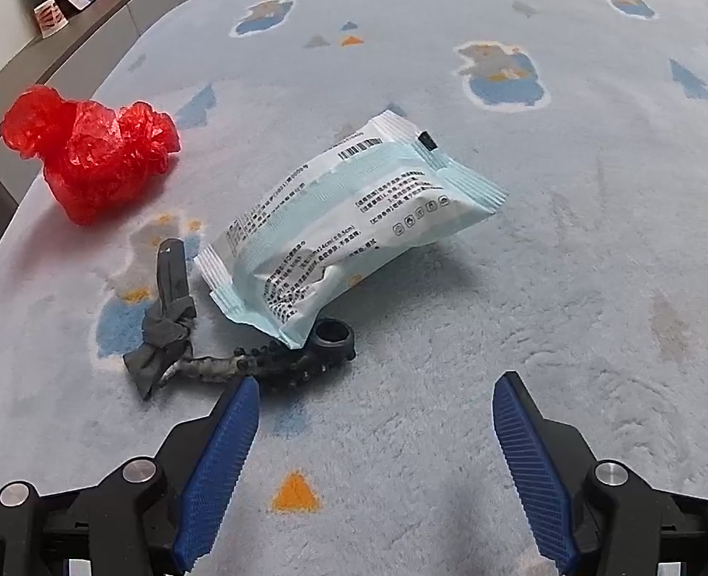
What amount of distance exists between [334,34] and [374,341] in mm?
260

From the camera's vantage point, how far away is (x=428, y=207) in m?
0.16

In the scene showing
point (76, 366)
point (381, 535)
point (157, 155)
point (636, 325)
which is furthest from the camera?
point (157, 155)

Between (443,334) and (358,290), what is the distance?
39mm

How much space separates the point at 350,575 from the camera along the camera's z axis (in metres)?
0.12

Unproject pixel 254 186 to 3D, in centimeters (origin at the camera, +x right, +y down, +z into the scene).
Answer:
(-5.1, -5.1, 22.4)

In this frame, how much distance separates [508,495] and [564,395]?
40 mm

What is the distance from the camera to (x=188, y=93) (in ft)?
0.97

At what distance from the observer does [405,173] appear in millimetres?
160

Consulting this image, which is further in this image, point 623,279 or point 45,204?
point 45,204

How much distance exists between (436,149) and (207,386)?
0.431 ft

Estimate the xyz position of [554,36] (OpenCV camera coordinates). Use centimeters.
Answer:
(14.9, -18.9, 27.8)

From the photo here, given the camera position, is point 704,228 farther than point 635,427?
Yes

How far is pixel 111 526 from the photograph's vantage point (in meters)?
0.06

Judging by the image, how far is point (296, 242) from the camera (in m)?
0.15

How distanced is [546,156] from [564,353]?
0.11 meters

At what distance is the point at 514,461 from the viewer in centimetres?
9.8

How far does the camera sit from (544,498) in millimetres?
77

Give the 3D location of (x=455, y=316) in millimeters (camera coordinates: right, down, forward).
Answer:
(38, 11, 167)

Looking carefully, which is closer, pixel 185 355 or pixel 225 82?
pixel 185 355

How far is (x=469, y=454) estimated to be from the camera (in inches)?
5.43

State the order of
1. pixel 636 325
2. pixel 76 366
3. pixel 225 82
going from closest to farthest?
pixel 636 325 < pixel 76 366 < pixel 225 82

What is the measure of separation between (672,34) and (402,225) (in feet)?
1.14
